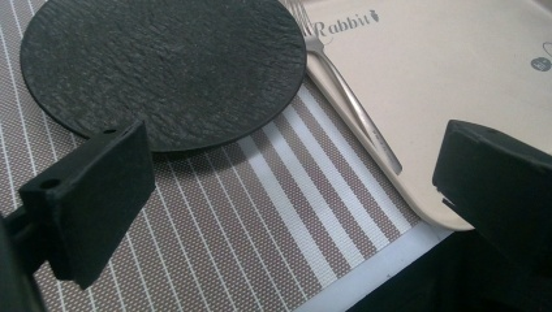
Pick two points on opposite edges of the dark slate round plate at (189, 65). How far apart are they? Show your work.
True size ≈ 19.4 cm
Opposite edges: (24, 76), (302, 76)
Apparent size = 302 − 24 = 278 px
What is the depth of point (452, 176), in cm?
8.2
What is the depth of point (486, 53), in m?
0.307
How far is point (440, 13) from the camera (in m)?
0.330
